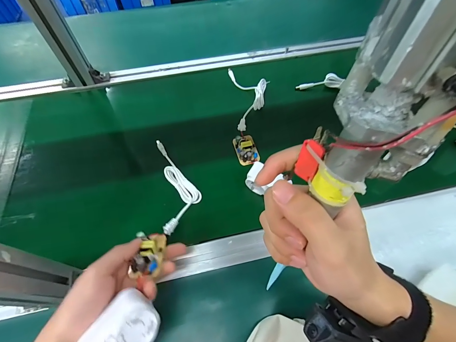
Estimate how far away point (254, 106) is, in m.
0.500
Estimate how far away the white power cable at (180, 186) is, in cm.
39.6
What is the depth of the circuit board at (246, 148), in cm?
44.2
